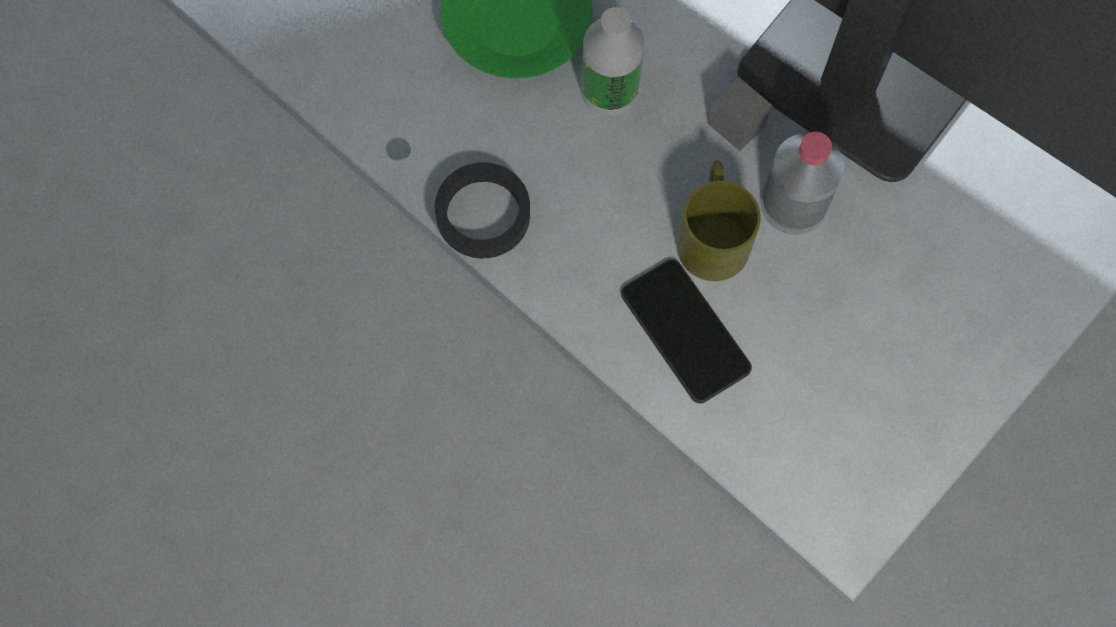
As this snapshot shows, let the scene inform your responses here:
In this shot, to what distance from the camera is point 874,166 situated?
1.608 m

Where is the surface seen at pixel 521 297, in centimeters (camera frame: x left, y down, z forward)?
(3.7, -1.7, 156.7)

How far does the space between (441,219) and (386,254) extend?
73.9 cm

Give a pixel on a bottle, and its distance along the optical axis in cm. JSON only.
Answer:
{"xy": [801, 183], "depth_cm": 149.3}

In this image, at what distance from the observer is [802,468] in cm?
150.9

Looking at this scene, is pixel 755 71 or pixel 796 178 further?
pixel 755 71

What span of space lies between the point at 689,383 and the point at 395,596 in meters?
0.767

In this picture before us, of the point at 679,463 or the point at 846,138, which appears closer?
the point at 846,138

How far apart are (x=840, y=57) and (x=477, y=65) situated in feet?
1.258

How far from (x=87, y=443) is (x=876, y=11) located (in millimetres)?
1311

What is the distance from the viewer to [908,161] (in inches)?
63.42

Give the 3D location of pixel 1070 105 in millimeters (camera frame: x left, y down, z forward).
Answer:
(-484, -196, 1438)

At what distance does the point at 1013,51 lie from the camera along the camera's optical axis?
142.9cm

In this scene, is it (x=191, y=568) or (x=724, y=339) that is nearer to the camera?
(x=724, y=339)

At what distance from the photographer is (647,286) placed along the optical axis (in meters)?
1.563

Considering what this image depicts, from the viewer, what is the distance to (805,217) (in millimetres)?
1548

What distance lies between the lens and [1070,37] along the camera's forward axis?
1.358 meters

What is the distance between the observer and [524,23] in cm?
166.9

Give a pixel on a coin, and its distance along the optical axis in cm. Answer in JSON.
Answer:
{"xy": [398, 149], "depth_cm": 161.9}
